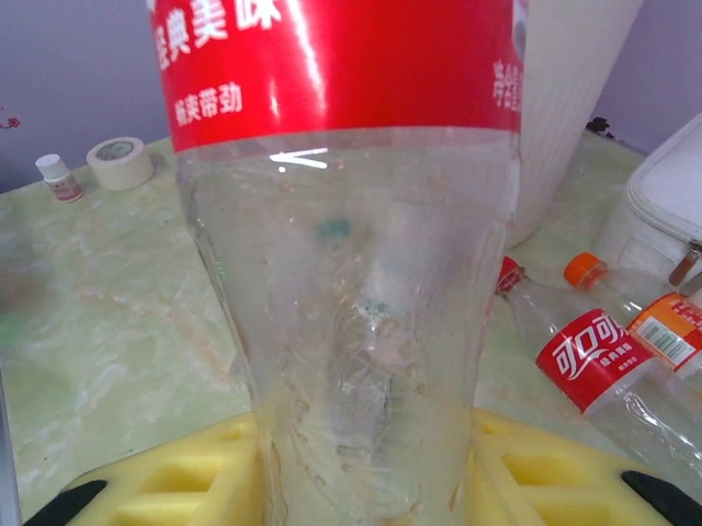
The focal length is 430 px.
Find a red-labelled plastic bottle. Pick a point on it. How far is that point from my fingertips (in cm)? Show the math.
Where the fingertips would meet: at (362, 430), depth: about 9.3 cm
Red-labelled plastic bottle: at (630, 395), depth: about 27.1 cm
Forward = object depth - fingertip depth = 27.1 - 9.3 = 17.8 cm
Right of the fingertips: about 17.5 cm
Down from the fingertips: about 4.8 cm
Total distance = sqrt(forward^2 + right^2 + down^2) = sqrt(17.8^2 + 17.5^2 + 4.8^2) = 25.4 cm
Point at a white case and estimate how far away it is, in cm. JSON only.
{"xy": [652, 225], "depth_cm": 32.7}
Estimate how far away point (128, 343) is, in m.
0.36
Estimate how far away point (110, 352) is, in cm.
35.8
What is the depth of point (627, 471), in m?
0.06
